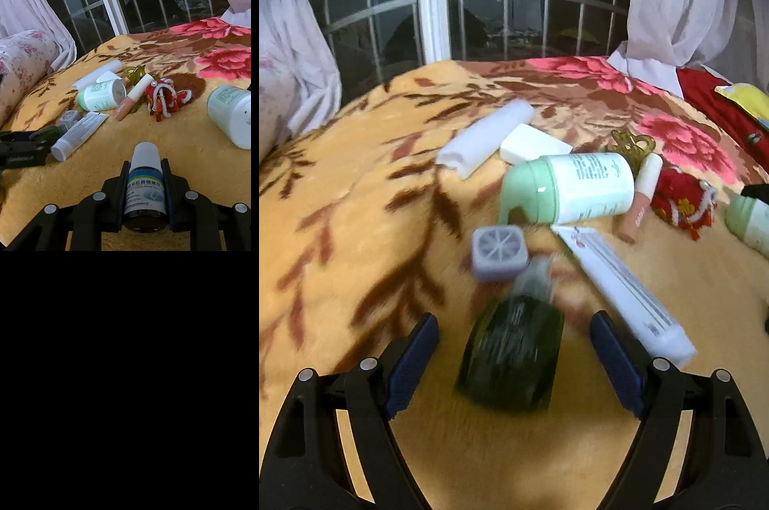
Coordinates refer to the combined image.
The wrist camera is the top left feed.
how wide the nasal spray at (145, 190) is? Answer in a sentence. The breadth of the nasal spray at (145, 190) is about 2.2 cm.
